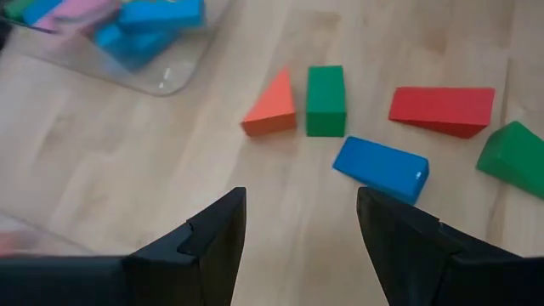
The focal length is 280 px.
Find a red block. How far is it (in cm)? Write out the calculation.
Location: (450, 110)
Edges: (441, 87), (441, 131)
Size in pixels = 131 - 87 = 44 px
True size ≈ 3.3 cm
Depth = focal length · true size / size in pixels = 280 · 3.3 / 44 = 21.0 cm
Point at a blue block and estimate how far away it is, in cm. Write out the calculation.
Location: (384, 167)
Edges: (342, 148), (424, 184)
Size in pixels = √((424 - 342)² + (184 - 148)²) = 90 px
True size ≈ 6.1 cm
Depth = focal length · true size / size in pixels = 280 · 6.1 / 90 = 19.0 cm
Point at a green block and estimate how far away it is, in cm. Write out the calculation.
Location: (325, 98)
Edges: (307, 101), (344, 101)
Size in pixels = 344 - 307 = 37 px
True size ≈ 2.8 cm
Depth = focal length · true size / size in pixels = 280 · 2.8 / 37 = 21.2 cm
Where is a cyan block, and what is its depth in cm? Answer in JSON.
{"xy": [36, 14], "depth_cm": 25.9}
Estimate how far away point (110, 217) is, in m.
0.227
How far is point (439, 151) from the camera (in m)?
0.207
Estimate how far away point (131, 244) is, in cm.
21.8
